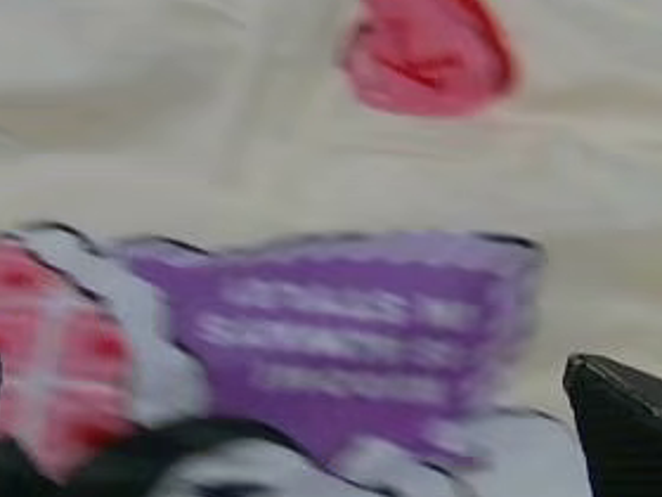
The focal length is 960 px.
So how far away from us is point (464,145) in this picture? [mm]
approximately 360 mm
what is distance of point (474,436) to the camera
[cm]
approximately 29.8 cm
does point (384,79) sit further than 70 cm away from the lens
no
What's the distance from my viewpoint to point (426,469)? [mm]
approximately 290 mm
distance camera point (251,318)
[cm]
approximately 30.7 cm
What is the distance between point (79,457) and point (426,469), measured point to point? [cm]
approximately 10.3 cm
